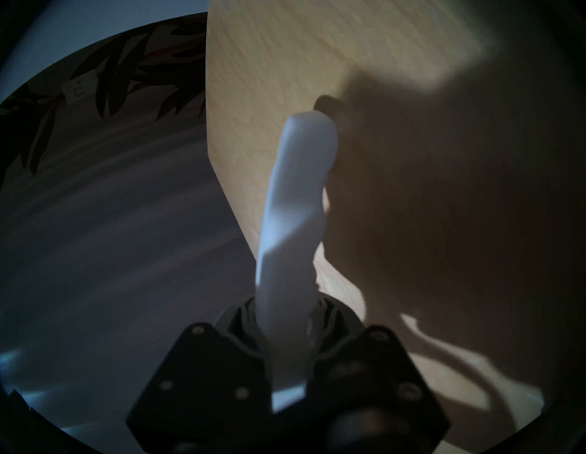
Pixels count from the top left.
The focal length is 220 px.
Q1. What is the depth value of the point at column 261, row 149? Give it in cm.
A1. 14.4

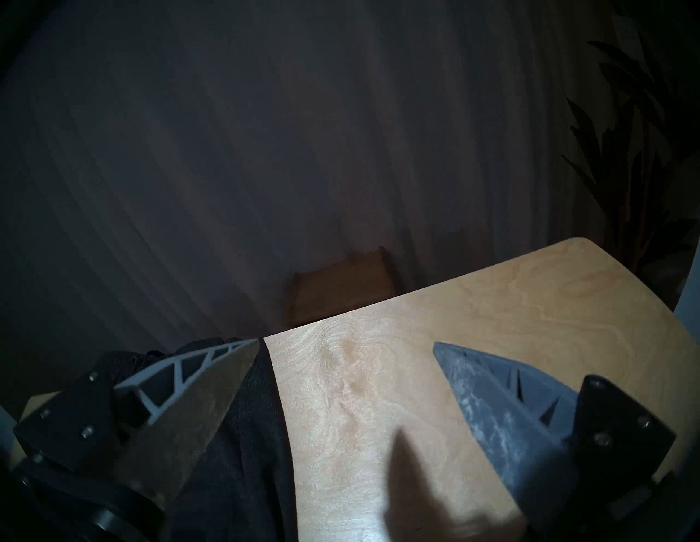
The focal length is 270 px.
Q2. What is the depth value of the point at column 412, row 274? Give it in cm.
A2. 109.2

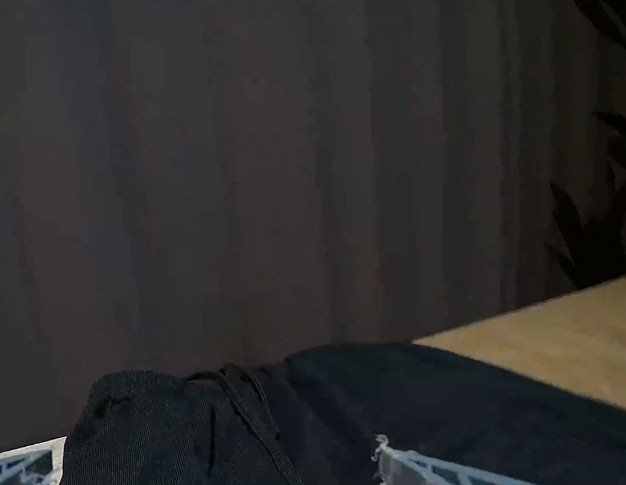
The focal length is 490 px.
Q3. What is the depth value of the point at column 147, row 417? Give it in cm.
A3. 36.7

